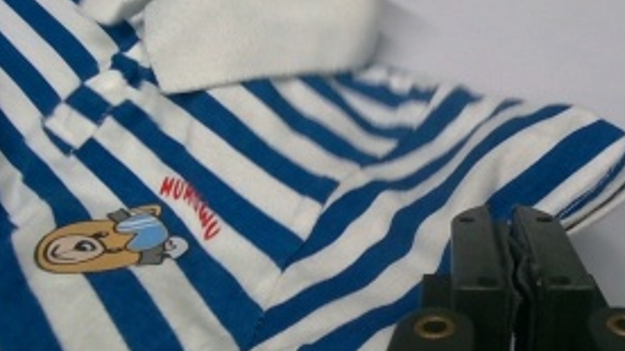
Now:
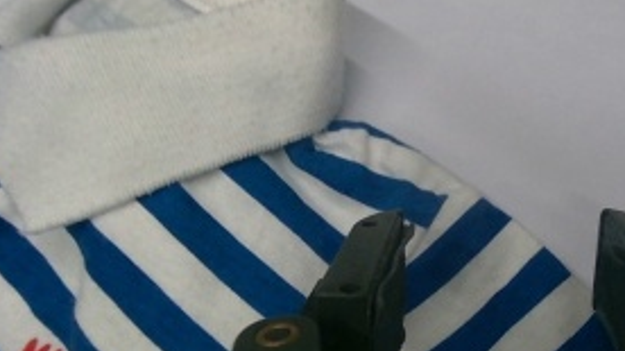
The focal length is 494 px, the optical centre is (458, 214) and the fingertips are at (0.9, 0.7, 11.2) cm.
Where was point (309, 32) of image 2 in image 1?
[360, 3]
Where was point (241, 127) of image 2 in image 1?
[309, 54]
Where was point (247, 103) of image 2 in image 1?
[315, 40]
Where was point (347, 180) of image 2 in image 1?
[374, 95]
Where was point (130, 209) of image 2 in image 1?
[235, 88]
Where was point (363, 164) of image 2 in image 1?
[385, 88]
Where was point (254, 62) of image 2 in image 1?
[323, 16]
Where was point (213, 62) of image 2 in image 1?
[298, 13]
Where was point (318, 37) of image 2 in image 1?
[365, 7]
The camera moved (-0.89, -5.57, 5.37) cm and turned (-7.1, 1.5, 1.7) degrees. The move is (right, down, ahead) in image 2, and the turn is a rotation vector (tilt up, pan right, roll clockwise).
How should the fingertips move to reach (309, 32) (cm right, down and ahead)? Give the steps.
Match in image 1: (360, 3)
Lens distortion: small
Corrected for the turn = (360, 3) rotated by (7.1, -1.5, -1.7) degrees = (332, -72)
Parallax in y = -72 - 32 = -104 px
Pixels from centre = -72 - 214 = -286 px
Depth = (focal length * move down - pixels from centre * move ahead) / parallax = (494 * (-5.57) - (-286) * 5.37) / (-104) = (-2751.58 - (-1535.82)) / (-104) = -1215.76 / (-104) = 11.7 cm
Right of the camera = (x - centre x) * depth / focal length = (309 - 458) * 11.7 / 494 = -3.5 cm
Down from the camera = (y - centre y) * depth / focal length = (32 - 214) * 11.7 / 494 = -4.3 cm
From the fingertips = (right, down, depth) - fingertips = (-3.5, -4.3, 11.7) - (0.9, 0.7, 11.2) = (-4.4, -5.0, 0.5) cm
Between the fingers? no
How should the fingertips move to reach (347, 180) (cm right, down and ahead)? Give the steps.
Match in image 1: (374, 95)
Lens distortion: small
Corrected for the turn = (374, 95) rotated by (7.1, -1.5, -1.7) degrees = (353, 30)
Parallax in y = 30 - 180 = -150 px
Pixels from centre = 30 - 214 = -184 px
Depth = (focal length * move down - pixels from centre * move ahead) / parallax = (494 * (-5.57) - (-184) * 5.37) / (-150) = (-2751.58 - (-988.08)) / (-150) = -1763.5 / (-150) = 11.8 cm
Right of the camera = (x - centre x) * depth / focal length = (347 - 458) * 11.8 / 494 = -2.7 cm
Down from the camera = (y - centre y) * depth / focal length = (180 - 214) * 11.8 / 494 = -0.8 cm
From the fingertips = (right, down, depth) - fingertips = (-2.7, -0.8, 11.8) - (0.9, 0.7, 11.2) = (-3.6, -1.5, 0.6) cm
Between the fingers? maybe
